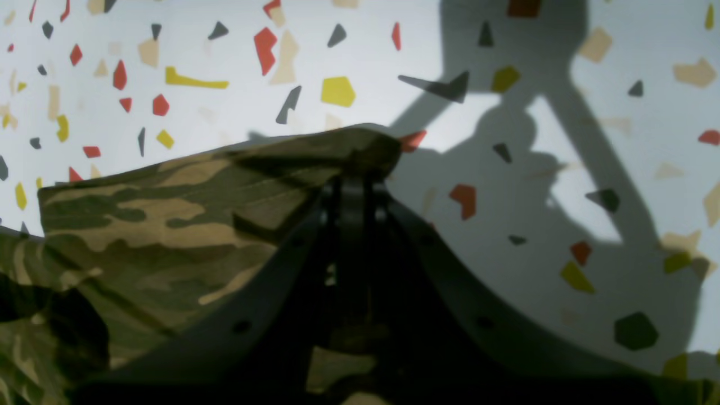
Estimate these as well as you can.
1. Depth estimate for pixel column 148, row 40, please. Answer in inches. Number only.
5.0
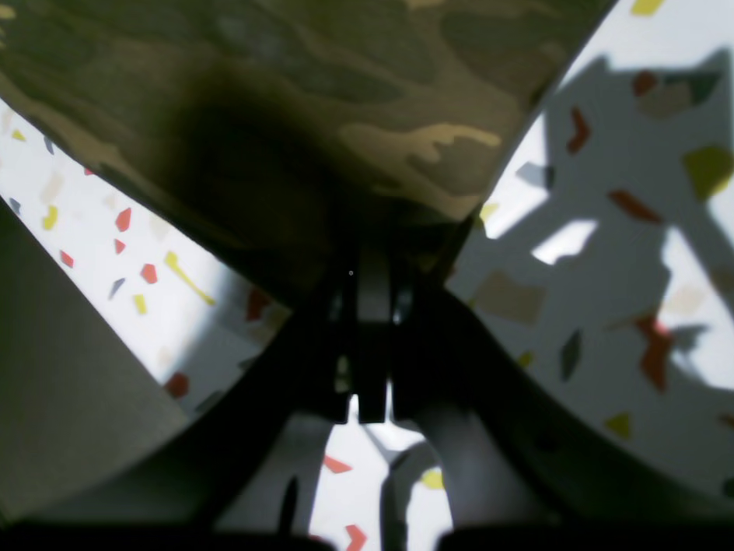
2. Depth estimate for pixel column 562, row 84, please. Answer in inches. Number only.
4.3
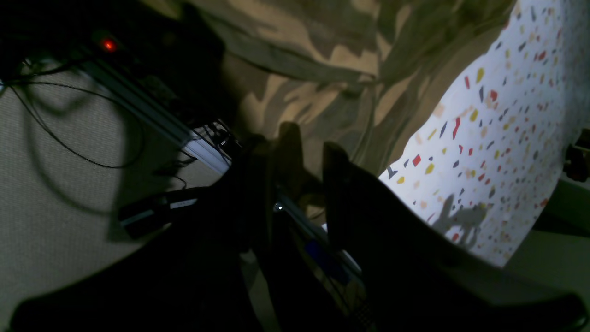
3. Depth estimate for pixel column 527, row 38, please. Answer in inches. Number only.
10.0
